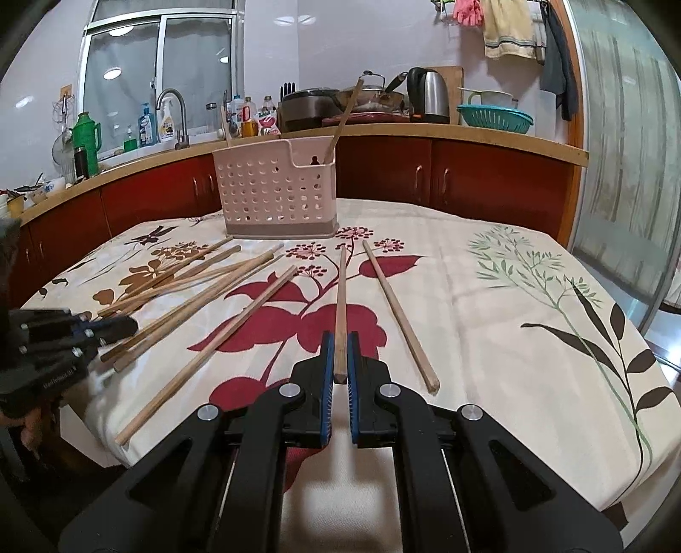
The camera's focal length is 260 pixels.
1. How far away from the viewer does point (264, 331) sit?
Approx. 8.2 in.
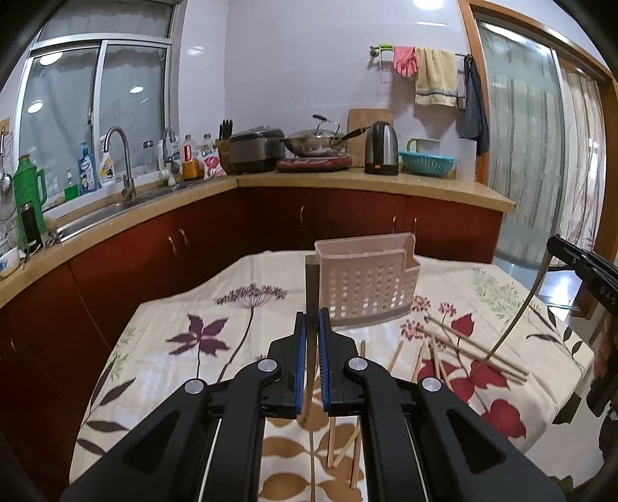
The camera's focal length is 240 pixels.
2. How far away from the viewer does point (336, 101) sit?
Approx. 46.1 in.
